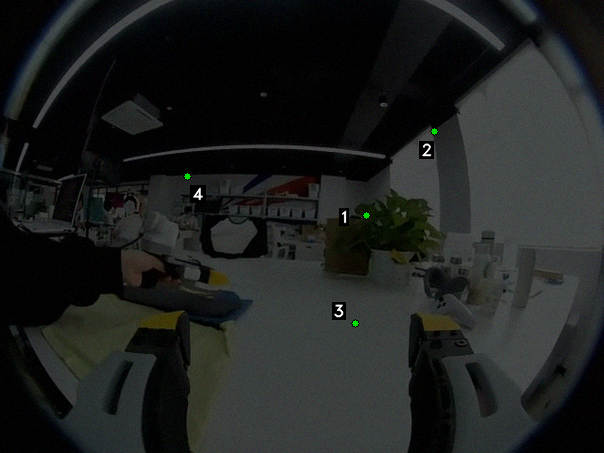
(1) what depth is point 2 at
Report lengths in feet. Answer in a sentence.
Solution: Its depth is about 7.4 ft.
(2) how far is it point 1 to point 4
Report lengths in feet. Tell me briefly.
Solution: Looks like 21.0 ft.
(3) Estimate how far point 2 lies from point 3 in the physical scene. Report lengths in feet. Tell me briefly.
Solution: 10.3 ft
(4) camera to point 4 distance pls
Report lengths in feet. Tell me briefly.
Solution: About 18.3 ft.
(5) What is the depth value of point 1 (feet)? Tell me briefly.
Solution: Close to 2.4 ft.
